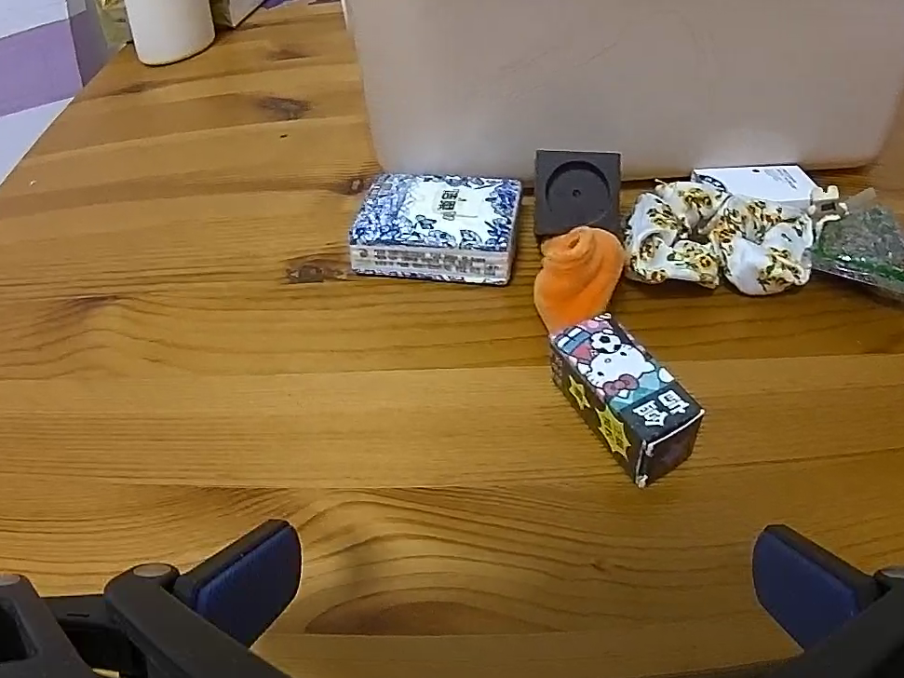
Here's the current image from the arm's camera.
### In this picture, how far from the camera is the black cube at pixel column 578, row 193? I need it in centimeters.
25.6cm

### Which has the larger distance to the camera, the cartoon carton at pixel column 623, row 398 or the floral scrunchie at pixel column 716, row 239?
The floral scrunchie

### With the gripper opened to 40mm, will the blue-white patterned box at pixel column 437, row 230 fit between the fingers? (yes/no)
No

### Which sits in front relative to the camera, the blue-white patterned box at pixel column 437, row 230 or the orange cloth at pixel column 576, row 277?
The orange cloth

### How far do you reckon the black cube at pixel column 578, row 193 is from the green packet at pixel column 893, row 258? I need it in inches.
5.0in

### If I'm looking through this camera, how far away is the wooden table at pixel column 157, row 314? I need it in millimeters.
252mm

